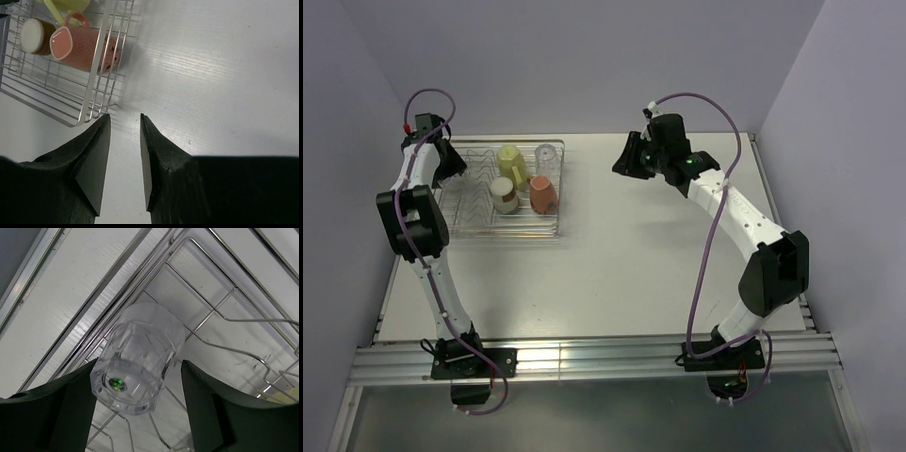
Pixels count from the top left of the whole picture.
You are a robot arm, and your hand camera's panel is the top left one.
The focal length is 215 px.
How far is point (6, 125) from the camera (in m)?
0.652
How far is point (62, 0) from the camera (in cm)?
39.2
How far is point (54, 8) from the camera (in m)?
0.384
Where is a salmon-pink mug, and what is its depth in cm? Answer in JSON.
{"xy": [84, 50], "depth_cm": 33.5}
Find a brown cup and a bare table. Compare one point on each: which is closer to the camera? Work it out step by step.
Brown cup: at (37, 35), depth ≈ 38.9 cm
Bare table: at (215, 72), depth ≈ 33.5 cm
Comparison: 33.5 < 38.9
Closer: bare table
